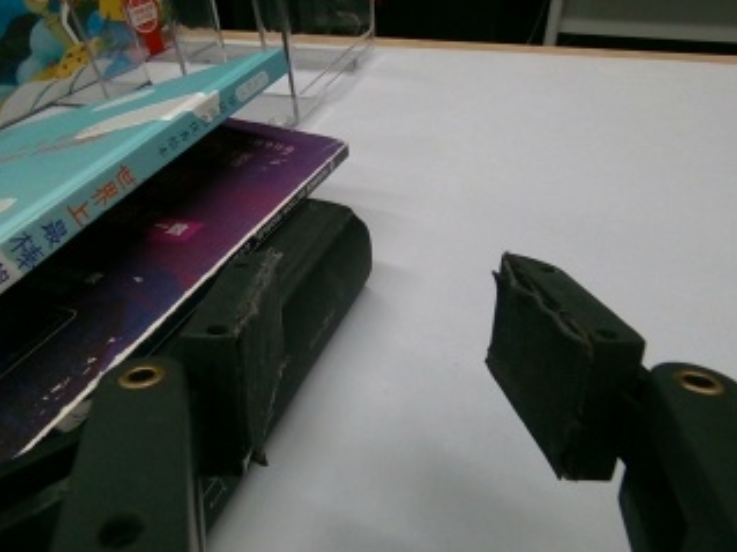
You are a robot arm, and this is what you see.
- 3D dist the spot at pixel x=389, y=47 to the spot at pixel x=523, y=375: 40 centimetres
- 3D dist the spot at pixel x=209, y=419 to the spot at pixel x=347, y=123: 28 centimetres
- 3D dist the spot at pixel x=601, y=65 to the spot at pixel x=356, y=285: 29 centimetres
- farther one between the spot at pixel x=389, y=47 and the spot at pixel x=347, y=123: The spot at pixel x=389, y=47
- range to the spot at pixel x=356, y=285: 19 centimetres
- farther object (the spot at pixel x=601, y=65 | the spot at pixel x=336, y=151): The spot at pixel x=601, y=65
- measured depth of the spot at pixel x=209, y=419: 7 centimetres
